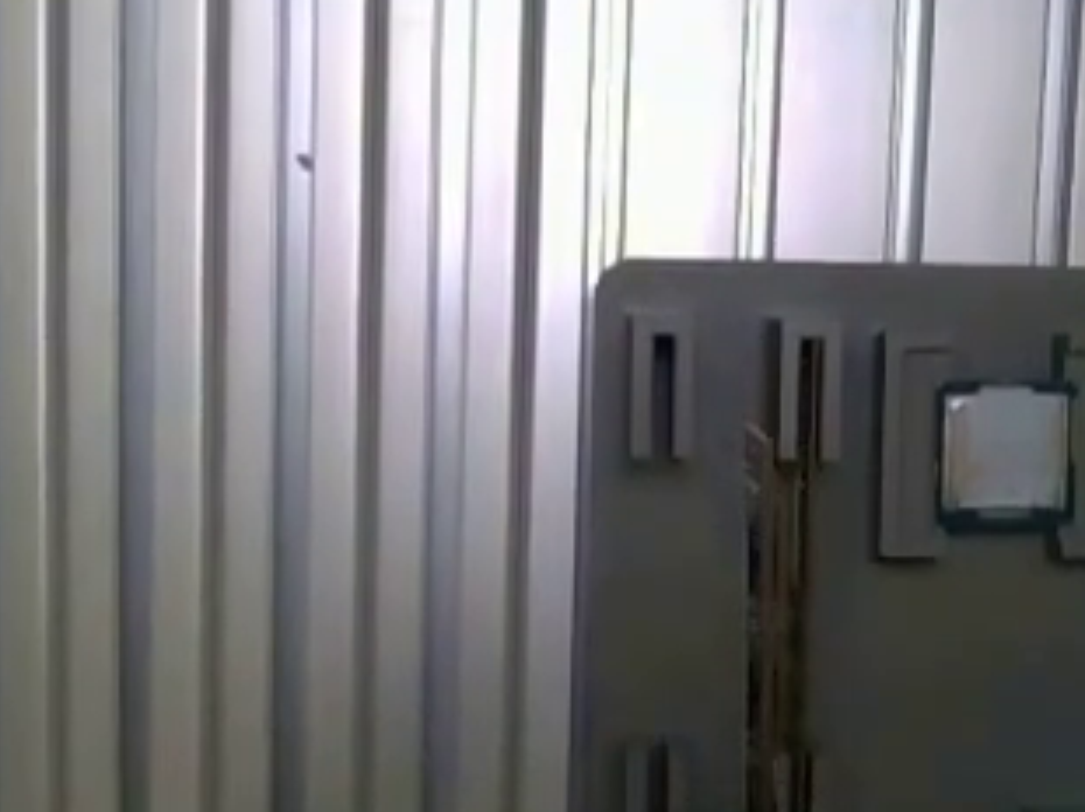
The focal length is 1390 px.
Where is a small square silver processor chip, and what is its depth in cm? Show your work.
Pixel: (999, 428)
Edge pixels: (1004, 386), (1004, 526)
Span in pixels = 526 − 386 = 140 px
Actual span ≈ 3.6 cm
Depth = focal length × actual span / span in pixels = 1390 × 3.6 / 140 = 35.7 cm
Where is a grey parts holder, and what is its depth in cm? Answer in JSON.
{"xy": [999, 673], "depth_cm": 36.4}
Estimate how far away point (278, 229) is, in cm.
35.1
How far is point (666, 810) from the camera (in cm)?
35.6
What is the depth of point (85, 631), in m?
0.357
